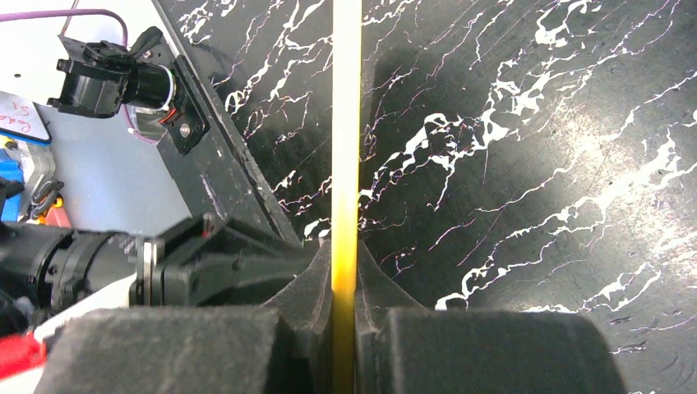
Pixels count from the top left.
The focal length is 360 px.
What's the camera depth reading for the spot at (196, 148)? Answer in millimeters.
508 mm
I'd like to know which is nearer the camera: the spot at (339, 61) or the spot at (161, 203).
the spot at (339, 61)
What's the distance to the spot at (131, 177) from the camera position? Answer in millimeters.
593 mm
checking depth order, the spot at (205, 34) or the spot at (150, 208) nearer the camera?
the spot at (205, 34)
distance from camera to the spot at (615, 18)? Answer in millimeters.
261 mm
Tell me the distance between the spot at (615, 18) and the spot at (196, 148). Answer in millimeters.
488 mm
